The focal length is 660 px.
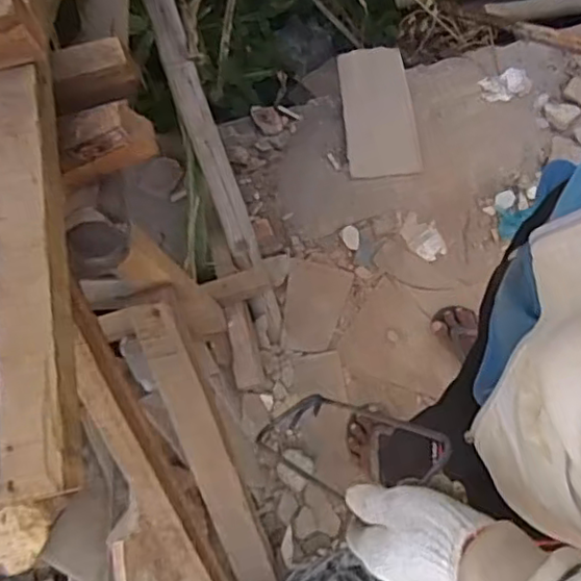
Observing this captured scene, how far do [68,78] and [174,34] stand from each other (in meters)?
0.665

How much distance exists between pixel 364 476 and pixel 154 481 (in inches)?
20.44

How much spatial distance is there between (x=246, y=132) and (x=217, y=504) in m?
0.765

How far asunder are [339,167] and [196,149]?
0.334 m

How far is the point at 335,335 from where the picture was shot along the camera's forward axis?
4.556 ft

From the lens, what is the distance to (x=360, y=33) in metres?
1.911

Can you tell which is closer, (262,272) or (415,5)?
(262,272)

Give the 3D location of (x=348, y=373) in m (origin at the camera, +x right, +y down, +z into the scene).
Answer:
(0.127, 0.158, 1.371)

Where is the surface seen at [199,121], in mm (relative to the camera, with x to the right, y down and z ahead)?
(-163, -323, 1242)

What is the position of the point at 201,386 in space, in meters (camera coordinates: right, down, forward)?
(-0.126, 0.138, 1.078)

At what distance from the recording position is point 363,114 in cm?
145.2

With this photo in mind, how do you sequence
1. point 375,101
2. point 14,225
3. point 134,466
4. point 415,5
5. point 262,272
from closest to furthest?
point 14,225
point 134,466
point 262,272
point 375,101
point 415,5

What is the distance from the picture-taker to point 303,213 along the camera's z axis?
1.432 meters

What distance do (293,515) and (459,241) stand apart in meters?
0.634

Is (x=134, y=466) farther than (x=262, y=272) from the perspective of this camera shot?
No

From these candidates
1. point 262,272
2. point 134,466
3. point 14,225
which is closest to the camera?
point 14,225

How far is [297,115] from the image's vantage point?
4.791ft

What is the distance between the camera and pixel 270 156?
144.8 cm

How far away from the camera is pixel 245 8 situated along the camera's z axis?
1782mm

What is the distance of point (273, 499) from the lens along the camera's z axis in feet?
4.275

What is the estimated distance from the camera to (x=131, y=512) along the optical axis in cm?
115.2

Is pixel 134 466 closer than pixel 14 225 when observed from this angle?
No

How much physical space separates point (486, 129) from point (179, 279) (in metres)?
0.816
